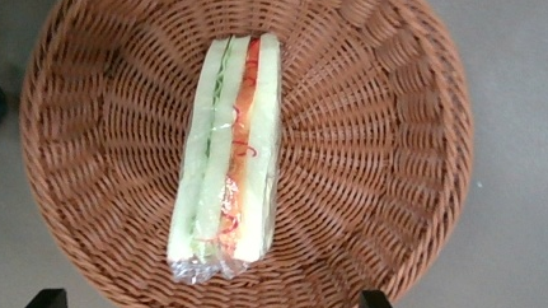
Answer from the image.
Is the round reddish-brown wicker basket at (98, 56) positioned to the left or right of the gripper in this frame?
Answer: Left
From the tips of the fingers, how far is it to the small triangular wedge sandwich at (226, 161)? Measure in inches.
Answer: 4.7 inches
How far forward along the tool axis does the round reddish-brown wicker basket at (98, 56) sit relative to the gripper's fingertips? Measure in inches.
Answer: 7.8 inches
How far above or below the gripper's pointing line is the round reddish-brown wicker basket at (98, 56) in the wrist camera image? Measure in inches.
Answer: Up by 3.1 inches
